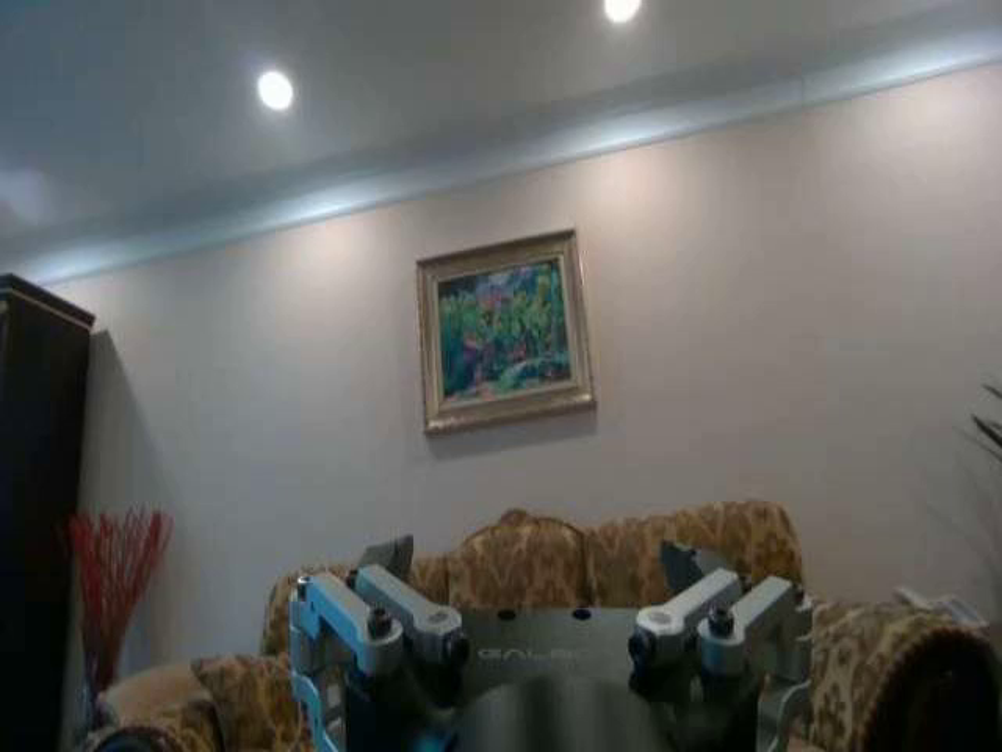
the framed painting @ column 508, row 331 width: 0.782 m.
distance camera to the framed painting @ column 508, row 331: 2.384 m.
